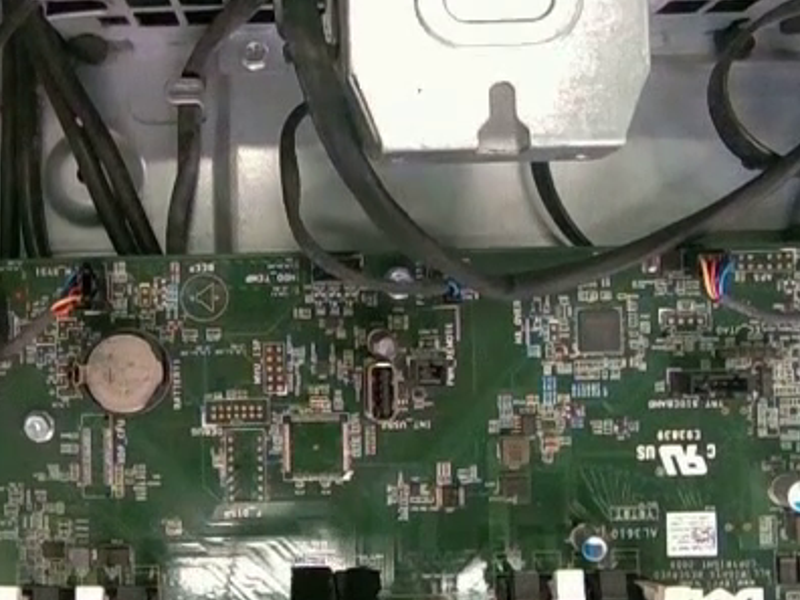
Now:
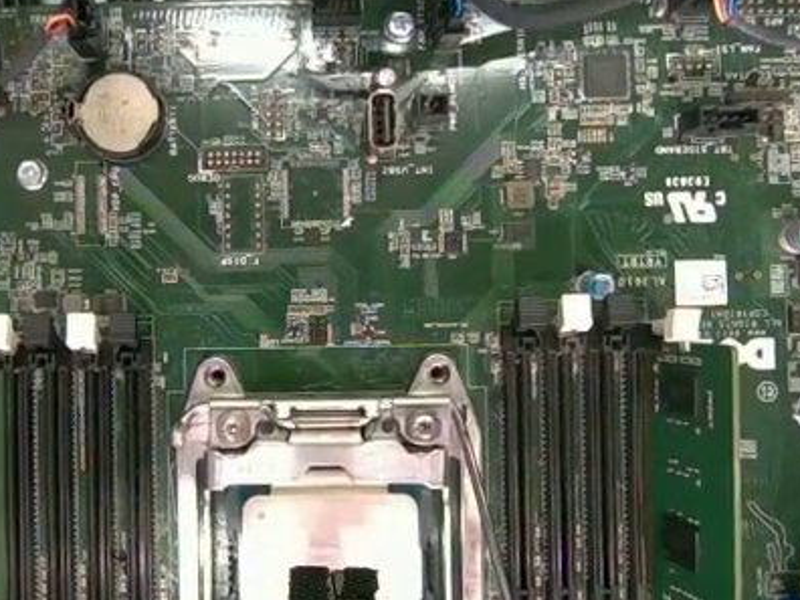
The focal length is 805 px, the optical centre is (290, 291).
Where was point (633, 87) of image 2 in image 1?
[626, 342]
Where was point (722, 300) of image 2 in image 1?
[712, 551]
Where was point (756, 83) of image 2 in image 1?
[746, 338]
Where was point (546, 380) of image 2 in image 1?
out of view
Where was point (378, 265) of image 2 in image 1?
[378, 518]
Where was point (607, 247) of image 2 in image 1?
[600, 500]
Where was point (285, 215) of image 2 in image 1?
[287, 468]
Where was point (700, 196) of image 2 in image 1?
[691, 450]
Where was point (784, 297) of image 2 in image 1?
[773, 548]
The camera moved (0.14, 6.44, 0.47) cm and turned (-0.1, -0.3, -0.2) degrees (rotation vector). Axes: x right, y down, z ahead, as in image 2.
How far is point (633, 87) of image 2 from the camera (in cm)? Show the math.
In image 1: (626, 342)
Lens distortion: small
Without the rotation = (626, 342) rotated by (0.1, 0.3, 0.2) degrees = (631, 342)
Shift in y = 342 - 87 = 255 px
Pixels from centre = 342 - 291 = 51 px
Depth = (focal length · move down - pixels from centre · move ahead) / shift = (805 · 6.44 - 51 · 0.47) / 255 = (5184.2 - 23.97) / 255 = 5160.23 / 255 = 20.2 cm
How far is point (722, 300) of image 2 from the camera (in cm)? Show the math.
In image 1: (712, 551)
Lens distortion: small
Without the rotation = (712, 551) rotated by (0.1, 0.3, 0.2) degrees = (716, 552)
Shift in y = 552 - 300 = 252 px
Pixels from centre = 552 - 291 = 261 px
Depth = (focal length · move down - pixels from centre · move ahead) / shift = (805 · 6.44 - 261 · 0.47) / 252 = (5184.2 - 122.67) / 252 = 5061.53 / 252 = 20.1 cm
